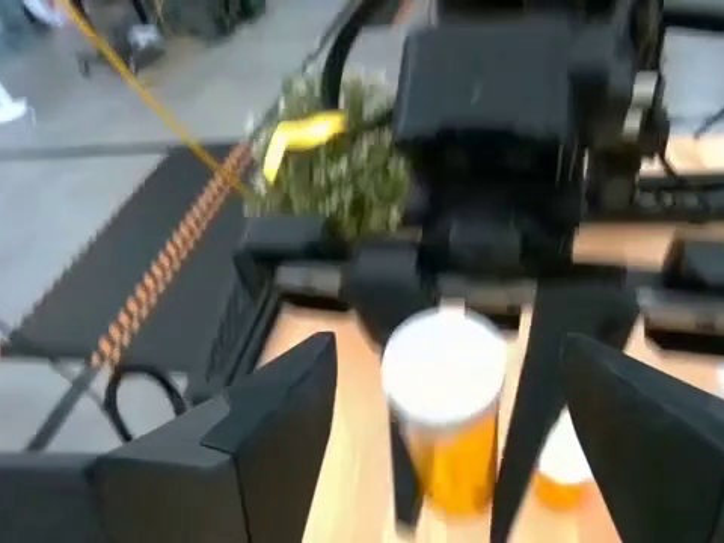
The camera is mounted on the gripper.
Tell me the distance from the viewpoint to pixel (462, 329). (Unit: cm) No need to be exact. Approximately 10 cm
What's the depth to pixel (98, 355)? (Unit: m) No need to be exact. Approximately 1.73 m
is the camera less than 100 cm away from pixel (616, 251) Yes
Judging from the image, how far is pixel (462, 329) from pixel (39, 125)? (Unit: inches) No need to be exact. Approximately 160 in
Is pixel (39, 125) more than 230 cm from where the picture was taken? Yes
